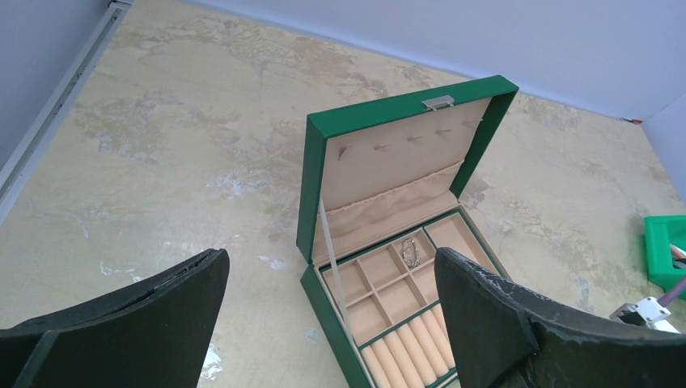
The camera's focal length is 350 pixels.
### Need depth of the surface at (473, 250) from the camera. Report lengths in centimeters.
45.4 centimeters

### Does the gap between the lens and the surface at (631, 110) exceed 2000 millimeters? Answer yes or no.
No

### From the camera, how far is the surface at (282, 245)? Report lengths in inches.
17.0 inches

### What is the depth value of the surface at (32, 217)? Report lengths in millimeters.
368 millimeters

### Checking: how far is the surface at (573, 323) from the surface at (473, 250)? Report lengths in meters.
0.406 meters

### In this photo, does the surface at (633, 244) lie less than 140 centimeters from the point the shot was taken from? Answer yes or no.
Yes

